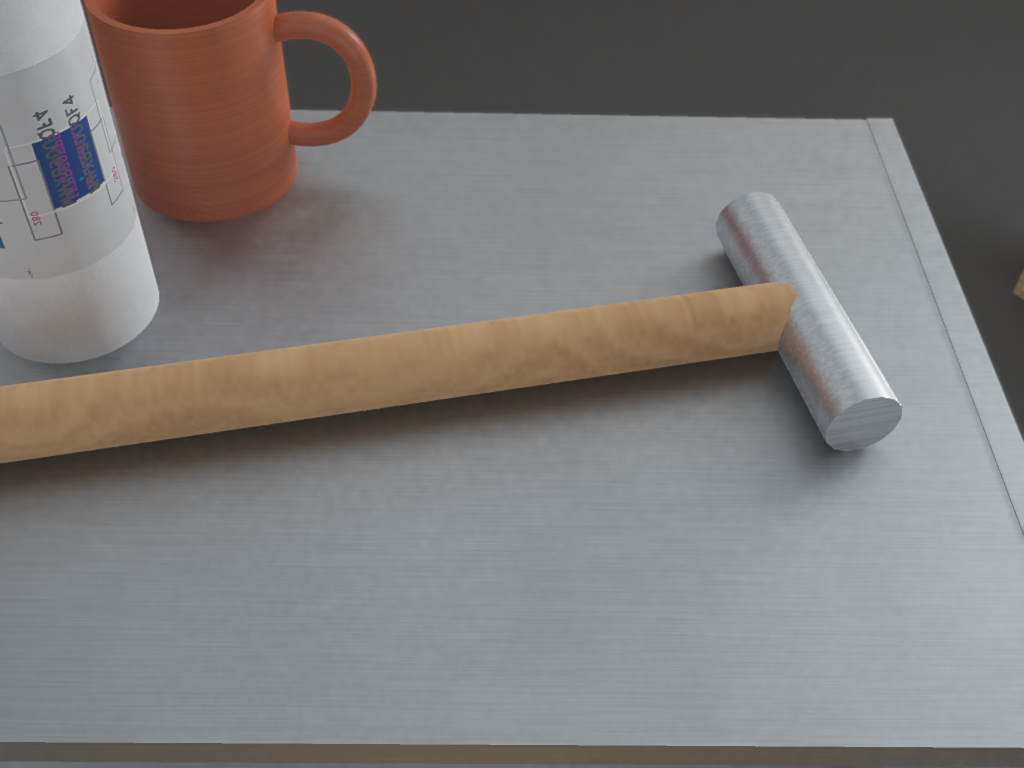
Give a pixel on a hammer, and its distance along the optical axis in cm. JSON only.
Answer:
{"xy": [491, 359], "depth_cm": 38.7}

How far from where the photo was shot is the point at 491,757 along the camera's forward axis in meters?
0.32

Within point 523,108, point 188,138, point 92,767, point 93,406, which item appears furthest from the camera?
point 523,108

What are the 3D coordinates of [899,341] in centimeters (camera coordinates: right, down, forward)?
(14.5, -1.6, 42.8)

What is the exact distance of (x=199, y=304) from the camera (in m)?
0.43

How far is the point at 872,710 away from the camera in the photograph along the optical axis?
1.067ft

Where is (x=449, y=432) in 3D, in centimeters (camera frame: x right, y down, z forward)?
(-2.1, 1.7, 39.2)

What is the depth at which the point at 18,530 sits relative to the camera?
0.36 metres

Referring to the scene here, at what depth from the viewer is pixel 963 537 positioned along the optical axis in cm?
36.7

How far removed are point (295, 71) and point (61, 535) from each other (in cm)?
231.6

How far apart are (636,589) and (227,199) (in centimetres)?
23.2

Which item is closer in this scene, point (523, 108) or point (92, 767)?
point (92, 767)

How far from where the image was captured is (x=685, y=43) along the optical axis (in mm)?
2649

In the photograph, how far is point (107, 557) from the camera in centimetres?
35.4

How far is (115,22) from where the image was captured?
40.9 centimetres

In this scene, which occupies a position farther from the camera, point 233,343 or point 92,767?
point 92,767

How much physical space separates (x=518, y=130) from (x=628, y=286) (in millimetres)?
111

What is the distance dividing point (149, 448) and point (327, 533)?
0.235 feet
